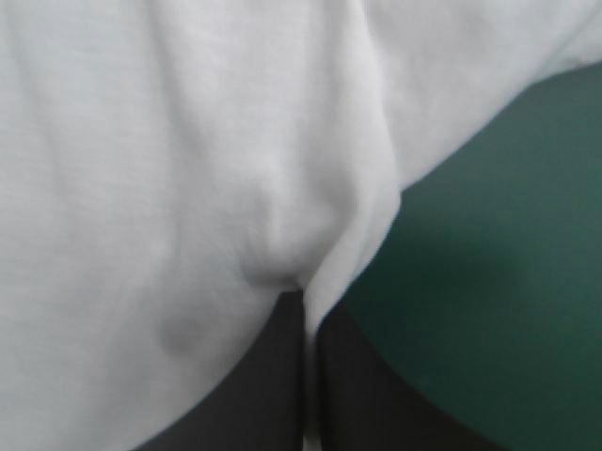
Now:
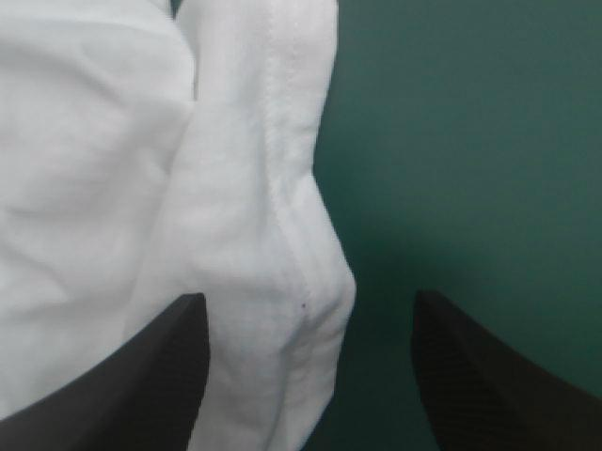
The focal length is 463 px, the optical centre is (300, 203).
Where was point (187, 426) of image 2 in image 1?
on the gripper
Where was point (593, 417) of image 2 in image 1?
on the gripper
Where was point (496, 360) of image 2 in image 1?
on the gripper
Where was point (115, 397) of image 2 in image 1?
on the gripper
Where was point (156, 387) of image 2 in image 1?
on the gripper
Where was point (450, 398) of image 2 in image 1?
on the gripper
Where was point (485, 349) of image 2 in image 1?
on the gripper
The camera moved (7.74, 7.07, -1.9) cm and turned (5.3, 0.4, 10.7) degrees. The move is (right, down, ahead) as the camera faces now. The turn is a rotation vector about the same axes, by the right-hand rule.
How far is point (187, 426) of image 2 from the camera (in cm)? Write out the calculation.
Same point in image 1: it moves with the camera, so can't triangulate
Depth by eye ≈ 10.5 cm
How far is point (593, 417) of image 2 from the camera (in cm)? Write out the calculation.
Same point in image 1: it moves with the camera, so can't triangulate
Depth by eye ≈ 6.6 cm
